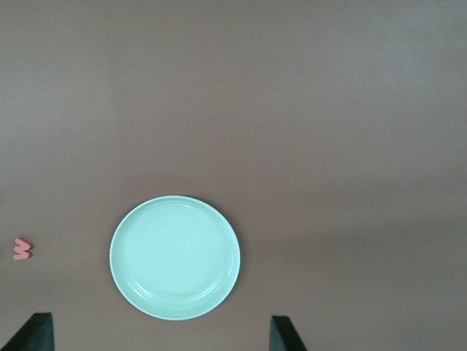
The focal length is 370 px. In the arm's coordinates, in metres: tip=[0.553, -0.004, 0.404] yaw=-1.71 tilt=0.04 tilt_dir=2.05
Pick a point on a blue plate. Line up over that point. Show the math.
Blue plate: pixel (174, 247)
Where the gripper would land: (188, 191)
Error right in the picture ≈ -0.022 m
Error up in the picture ≈ -0.087 m
Picture right, in the arm's axes = (cos(yaw), sin(yaw)) = (cos(-1.71), sin(-1.71)) = (-0.139, -0.990)
Picture up, in the arm's axes = (-sin(yaw), cos(yaw)) = (0.990, -0.139)
Move = error right × picture right + error up × picture up = -0.022 × (-0.139, -0.990) + (-0.087) × (0.990, -0.139) = (-0.083, 0.034) m
Goal = tip + move = (0.553, -0.004) + (-0.083, 0.034) = (0.470, 0.030) m
Distance to move = √((-0.083)² + 0.034²) = 0.090 m
Lined up already (within 0.02 m)? 0.090 ≥ 0.02, so no
